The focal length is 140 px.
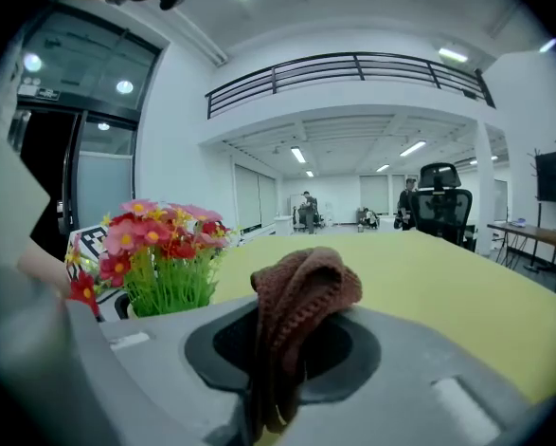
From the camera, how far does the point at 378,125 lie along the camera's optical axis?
2382mm

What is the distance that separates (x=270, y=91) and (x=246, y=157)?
95.11 inches

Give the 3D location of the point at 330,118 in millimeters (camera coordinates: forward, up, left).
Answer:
(2357, 2077, -1009)

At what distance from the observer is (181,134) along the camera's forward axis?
2188mm

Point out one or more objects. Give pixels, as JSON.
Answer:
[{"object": "flowers", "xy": [160, 253]}, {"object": "black office chair", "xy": [443, 206]}, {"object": "cloth", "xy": [297, 301]}]

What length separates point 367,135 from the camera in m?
2.85

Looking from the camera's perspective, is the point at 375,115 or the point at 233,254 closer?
the point at 233,254

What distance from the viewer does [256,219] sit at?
17.534 ft

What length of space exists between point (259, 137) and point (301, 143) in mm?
1138

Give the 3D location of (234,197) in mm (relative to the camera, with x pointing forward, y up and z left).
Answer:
(3862, 692, 1208)

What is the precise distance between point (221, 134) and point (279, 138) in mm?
1477

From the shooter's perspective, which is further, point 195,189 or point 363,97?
point 195,189

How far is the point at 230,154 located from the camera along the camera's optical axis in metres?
3.61

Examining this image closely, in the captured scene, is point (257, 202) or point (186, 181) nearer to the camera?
point (186, 181)

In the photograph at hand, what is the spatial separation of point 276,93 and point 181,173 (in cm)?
224.8

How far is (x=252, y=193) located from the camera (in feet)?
16.62

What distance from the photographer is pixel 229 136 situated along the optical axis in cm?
256.0

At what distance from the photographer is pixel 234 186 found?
3803 millimetres
